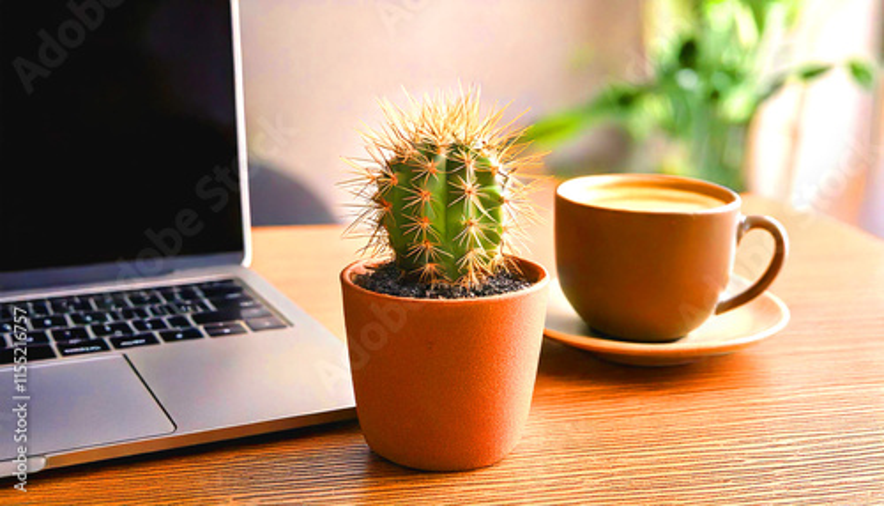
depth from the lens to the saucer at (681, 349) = 62.4 centimeters
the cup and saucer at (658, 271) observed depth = 62.5 centimeters
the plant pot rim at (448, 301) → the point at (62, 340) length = 21.5 centimeters
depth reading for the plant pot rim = 51.6 centimeters
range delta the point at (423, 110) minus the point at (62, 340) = -9.0 centimeters
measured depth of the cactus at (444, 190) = 51.8 centimeters
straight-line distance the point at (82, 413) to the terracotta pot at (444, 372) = 15.6 centimeters
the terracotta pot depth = 52.3 centimeters
